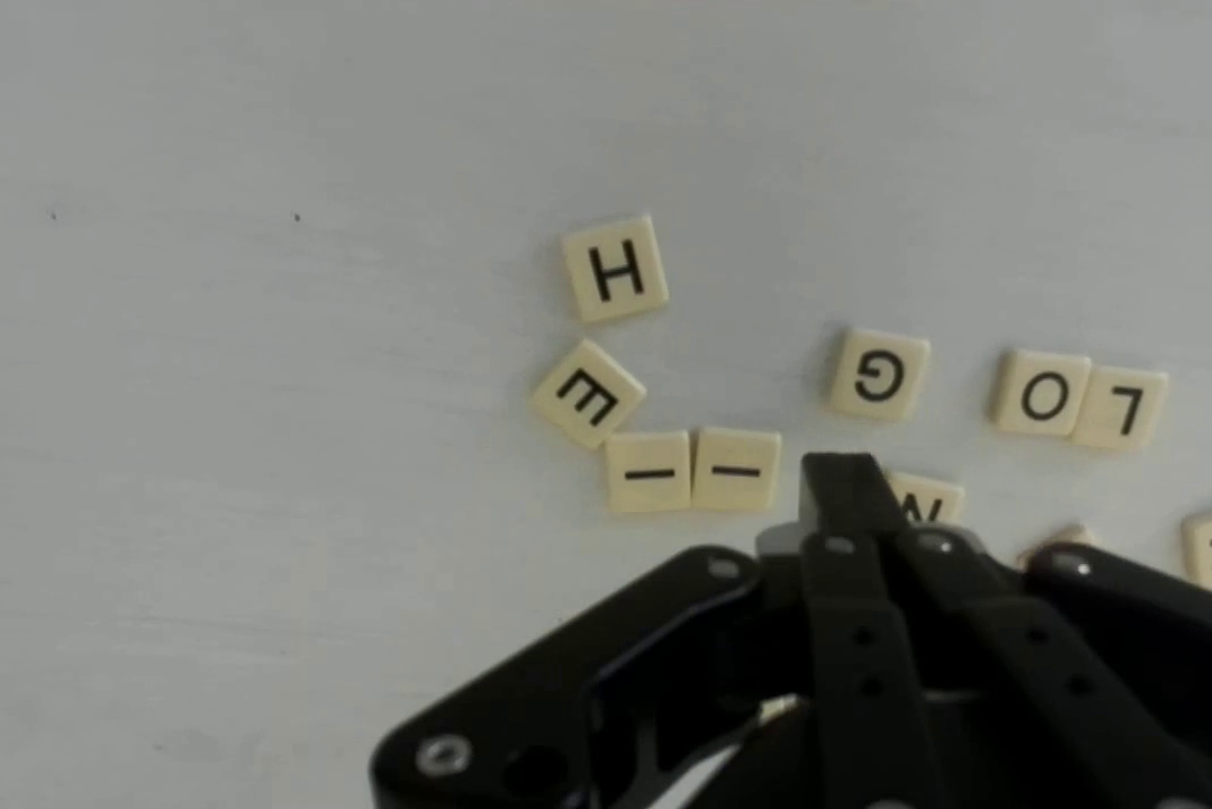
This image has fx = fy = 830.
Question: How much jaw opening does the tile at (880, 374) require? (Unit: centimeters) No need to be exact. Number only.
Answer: 2

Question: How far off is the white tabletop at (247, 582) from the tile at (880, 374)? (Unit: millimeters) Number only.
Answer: 154

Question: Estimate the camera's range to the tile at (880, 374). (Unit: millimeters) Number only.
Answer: 185

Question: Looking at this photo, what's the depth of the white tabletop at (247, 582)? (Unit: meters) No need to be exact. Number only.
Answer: 0.19

